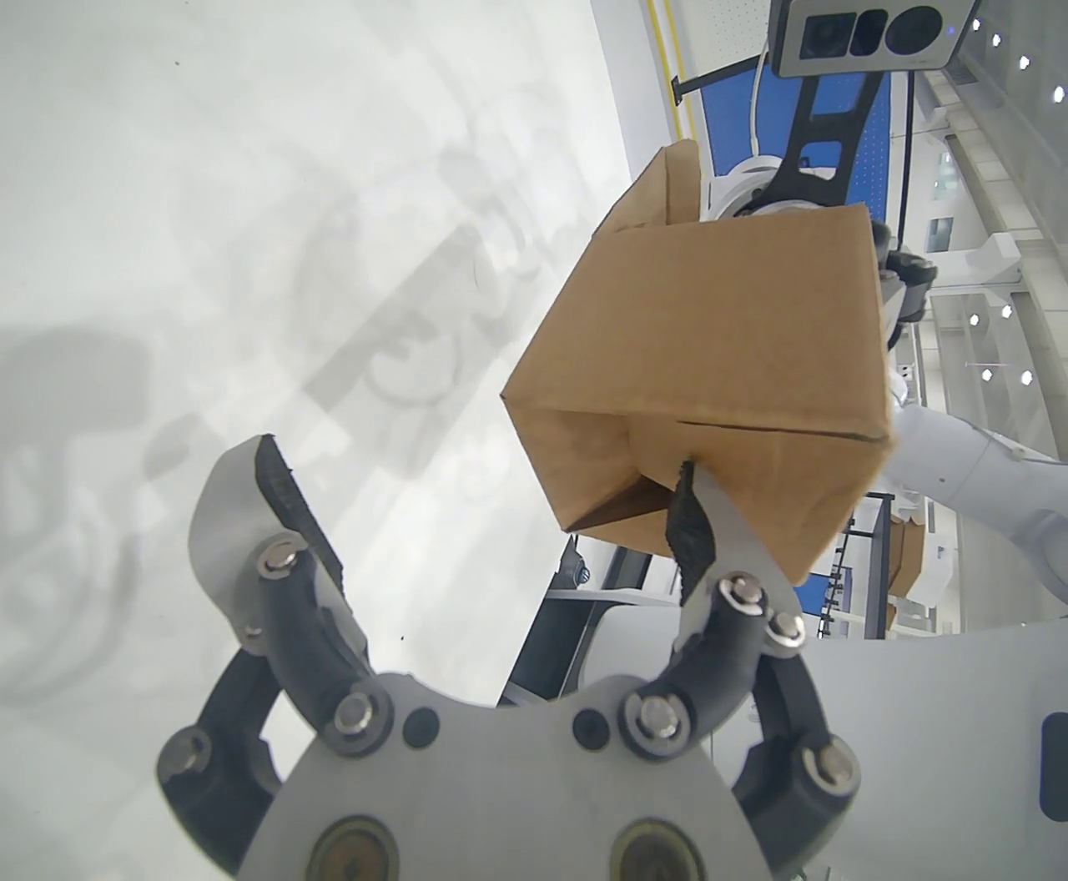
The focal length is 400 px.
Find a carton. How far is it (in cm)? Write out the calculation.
Location: (726, 333)
Opposite edges: (551, 307), (890, 434)
Size in pixels = sqrt((890 - 551)^2 + (434 - 307)^2) = 362 px
Real size ≈ 9.7 cm
Depth = focal length * real size / size in pixels = 400 * 9.7 / 362 = 10.7 cm
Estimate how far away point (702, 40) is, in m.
2.080
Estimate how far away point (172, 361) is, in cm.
15.8
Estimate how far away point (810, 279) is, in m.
0.098
